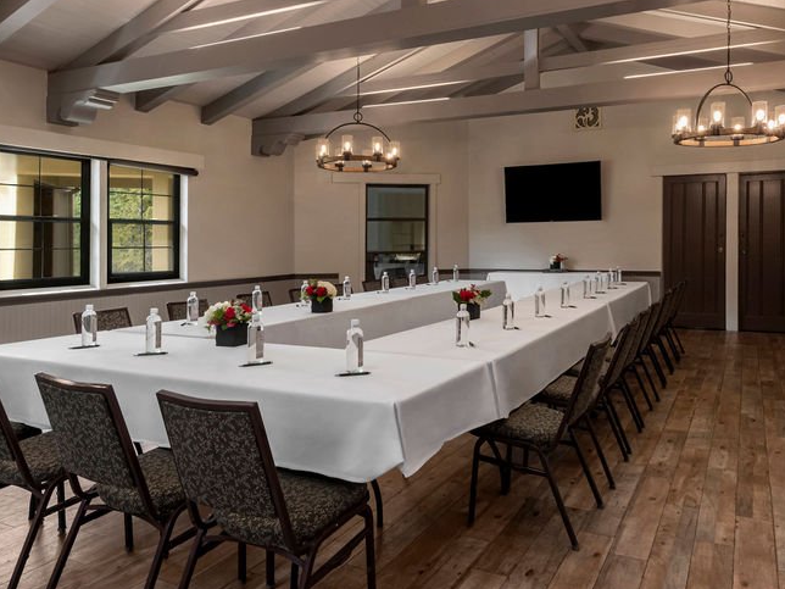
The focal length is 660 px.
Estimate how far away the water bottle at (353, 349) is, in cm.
274.0
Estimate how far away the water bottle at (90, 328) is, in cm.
348.2
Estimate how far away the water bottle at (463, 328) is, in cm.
351.8
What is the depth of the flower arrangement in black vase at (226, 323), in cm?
338.7
